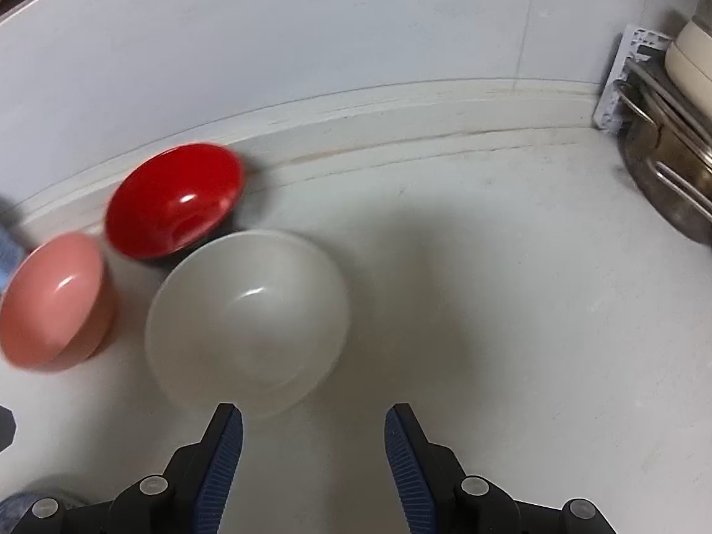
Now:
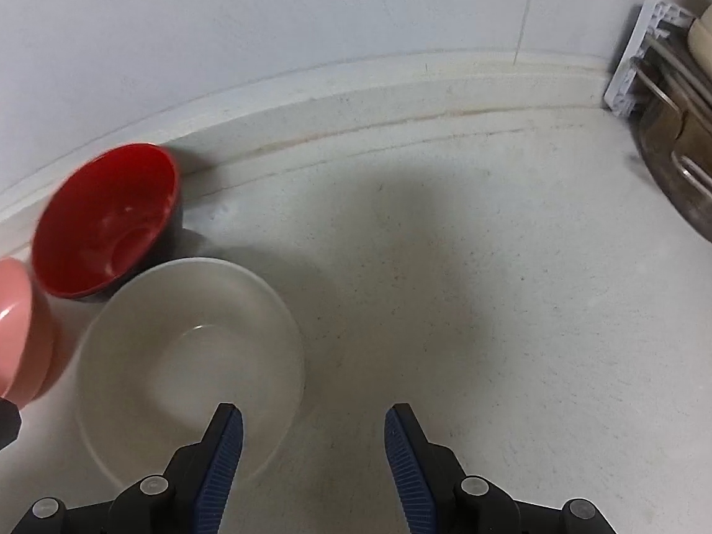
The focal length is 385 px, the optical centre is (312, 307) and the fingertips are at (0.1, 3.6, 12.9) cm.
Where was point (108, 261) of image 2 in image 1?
[171, 239]
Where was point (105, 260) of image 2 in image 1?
[169, 238]
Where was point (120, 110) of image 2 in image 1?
[183, 115]
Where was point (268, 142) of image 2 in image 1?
[310, 151]
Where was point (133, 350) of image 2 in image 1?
[198, 308]
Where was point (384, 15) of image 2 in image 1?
[407, 48]
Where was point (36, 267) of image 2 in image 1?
[108, 238]
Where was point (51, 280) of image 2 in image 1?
[126, 247]
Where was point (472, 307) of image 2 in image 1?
[476, 308]
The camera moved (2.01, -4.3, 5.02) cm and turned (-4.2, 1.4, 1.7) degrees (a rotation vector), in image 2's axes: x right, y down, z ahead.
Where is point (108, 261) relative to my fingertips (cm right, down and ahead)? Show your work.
Match in image 1: (171, 239)
Lens distortion: too large to triangulate
Depth ~ 26.2 cm
Right of the camera ~ -15.5 cm
Down from the camera ~ -3.5 cm
Offset = (right, down, depth) - fingertips = (-15.5, -3.5, 26.2) - (0.1, 3.6, 12.9) = (-15.6, -7.1, 13.3) cm
Is that point where the fingertips would close? no
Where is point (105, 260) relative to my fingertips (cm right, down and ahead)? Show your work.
Match in image 1: (169, 238)
Lens distortion: too large to triangulate
Depth ~ 26.2 cm
Right of the camera ~ -15.8 cm
Down from the camera ~ -3.6 cm
Offset = (right, down, depth) - fingertips = (-15.8, -3.6, 26.2) - (0.1, 3.6, 12.9) = (-15.9, -7.2, 13.3) cm
Is that point where the fingertips would close? no
